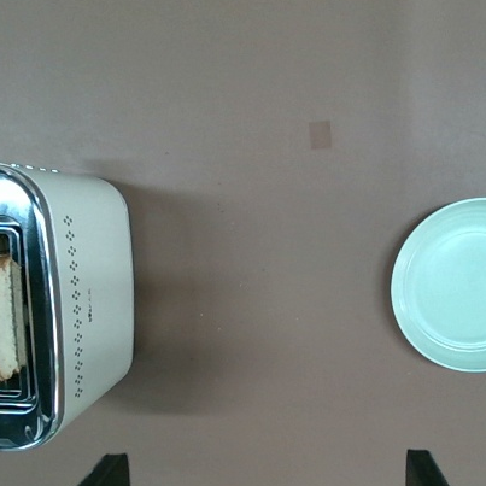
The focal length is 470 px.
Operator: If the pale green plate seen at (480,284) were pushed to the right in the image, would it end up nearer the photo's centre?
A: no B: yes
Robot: A
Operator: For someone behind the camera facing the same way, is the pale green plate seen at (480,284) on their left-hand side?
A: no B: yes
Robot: A
